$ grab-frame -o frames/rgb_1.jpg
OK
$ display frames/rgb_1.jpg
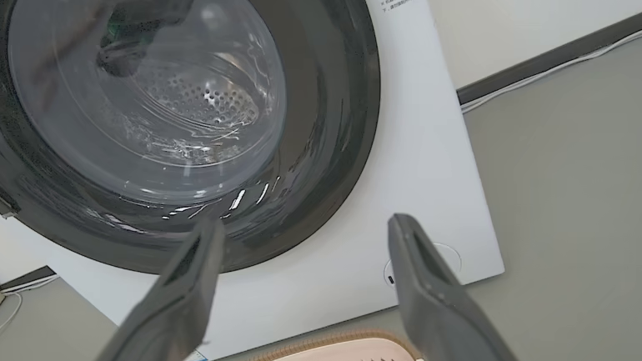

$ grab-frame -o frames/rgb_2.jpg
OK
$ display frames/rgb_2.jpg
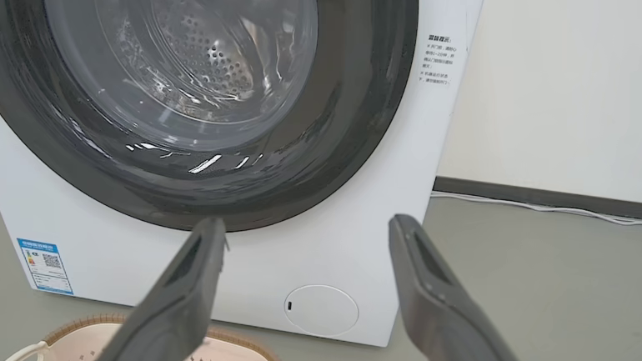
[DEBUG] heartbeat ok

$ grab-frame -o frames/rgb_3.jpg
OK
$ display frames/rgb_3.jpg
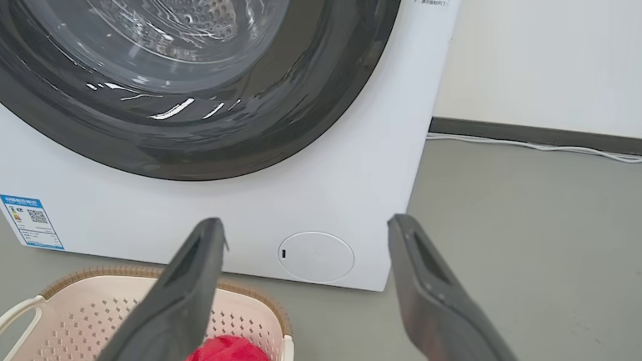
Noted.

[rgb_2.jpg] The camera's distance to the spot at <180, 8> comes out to 484 millimetres.
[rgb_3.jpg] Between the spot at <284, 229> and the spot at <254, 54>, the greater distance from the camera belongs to the spot at <284, 229>.
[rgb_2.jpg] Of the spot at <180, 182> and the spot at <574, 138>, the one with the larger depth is the spot at <574, 138>.
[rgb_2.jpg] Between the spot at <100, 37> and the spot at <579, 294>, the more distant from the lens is the spot at <579, 294>.
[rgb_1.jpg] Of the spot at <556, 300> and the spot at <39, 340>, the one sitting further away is the spot at <39, 340>.
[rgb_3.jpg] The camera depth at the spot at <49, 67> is 473 millimetres.
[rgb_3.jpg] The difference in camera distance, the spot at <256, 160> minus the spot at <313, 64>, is 72 millimetres.
